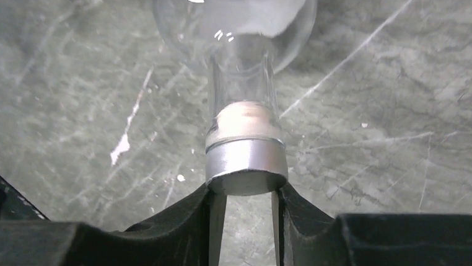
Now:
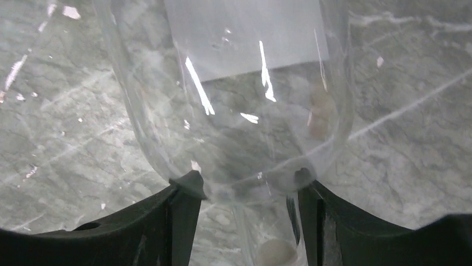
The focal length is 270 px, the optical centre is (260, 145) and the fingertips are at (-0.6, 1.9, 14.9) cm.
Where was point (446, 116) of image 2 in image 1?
[439, 4]
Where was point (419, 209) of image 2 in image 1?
[453, 92]
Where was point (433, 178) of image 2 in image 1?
[454, 59]
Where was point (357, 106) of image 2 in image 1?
[354, 25]
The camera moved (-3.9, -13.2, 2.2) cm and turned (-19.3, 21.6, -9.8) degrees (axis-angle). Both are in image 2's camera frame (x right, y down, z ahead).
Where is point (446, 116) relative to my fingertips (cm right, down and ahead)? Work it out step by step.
In image 1: (439, 4)
Lens distortion: small
With the camera's turn undone = (439, 4) rotated by (19.3, -21.6, 9.8) degrees = (368, -67)
Shift in y = -67 - 116 = -183 px
Pixels from centre = -67 - 145 = -212 px
Depth = (focal length * move down - pixels from centre * move ahead) / shift = (270 * (-13.2) - (-212) * 2.2) / (-183) = (-3564 - (-466.4)) / (-183) = -3097.6 / (-183) = 16.9 cm
Right of the camera ~ 11.8 cm
Down from the camera ~ -1.9 cm
Offset = (right, down, depth) - fingertips = (11.8, -1.9, 16.9) - (-0.6, 1.9, 14.9) = (12.4, -3.8, 2.0) cm
Between the fingers? no
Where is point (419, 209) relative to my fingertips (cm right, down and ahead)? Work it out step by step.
In image 1: (453, 92)
Lens distortion: small
With the camera's turn undone = (453, 92) rotated by (19.3, -21.6, 9.8) degrees = (351, 31)
Shift in y = 31 - 209 = -178 px
Pixels from centre = 31 - 145 = -114 px
Depth = (focal length * move down - pixels from centre * move ahead) / shift = (270 * (-13.2) - (-114) * 2.2) / (-178) = (-3564 - (-250.8)) / (-178) = -3313.2 / (-178) = 18.6 cm
Right of the camera ~ 11.1 cm
Down from the camera ~ 4.5 cm
Offset = (right, down, depth) - fingertips = (11.1, 4.5, 18.6) - (-0.6, 1.9, 14.9) = (11.7, 2.6, 3.7) cm
Between the fingers? no
